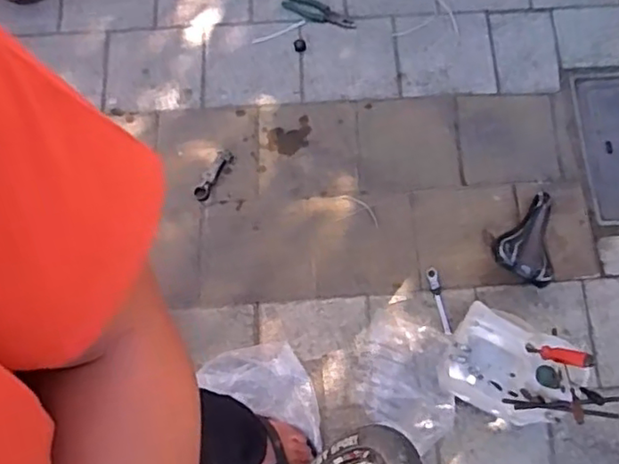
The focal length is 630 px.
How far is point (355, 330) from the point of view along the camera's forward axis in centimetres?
138.1

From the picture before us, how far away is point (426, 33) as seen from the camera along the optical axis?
1.58 meters

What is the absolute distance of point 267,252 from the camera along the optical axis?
1465mm

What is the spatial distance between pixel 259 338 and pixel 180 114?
58.2 cm

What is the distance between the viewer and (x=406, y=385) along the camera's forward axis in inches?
49.94

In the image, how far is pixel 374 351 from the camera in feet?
4.29

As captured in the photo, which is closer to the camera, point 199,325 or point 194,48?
point 199,325

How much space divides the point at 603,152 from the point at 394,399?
2.573 ft

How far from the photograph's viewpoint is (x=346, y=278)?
1.42 m

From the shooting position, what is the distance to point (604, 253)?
4.516 ft

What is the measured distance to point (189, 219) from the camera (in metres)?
1.49

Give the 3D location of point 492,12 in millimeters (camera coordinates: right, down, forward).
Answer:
(478, -563, 1581)

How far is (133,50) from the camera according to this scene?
1636 mm

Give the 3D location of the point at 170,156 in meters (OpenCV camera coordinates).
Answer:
(-0.318, -0.176, 1.530)

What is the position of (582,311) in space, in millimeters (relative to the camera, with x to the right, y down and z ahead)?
(610, 177, 1329)

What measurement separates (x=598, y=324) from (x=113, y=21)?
4.600ft

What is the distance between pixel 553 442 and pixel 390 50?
3.282 ft

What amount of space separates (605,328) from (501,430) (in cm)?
33.0

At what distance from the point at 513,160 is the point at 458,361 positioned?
0.58 metres
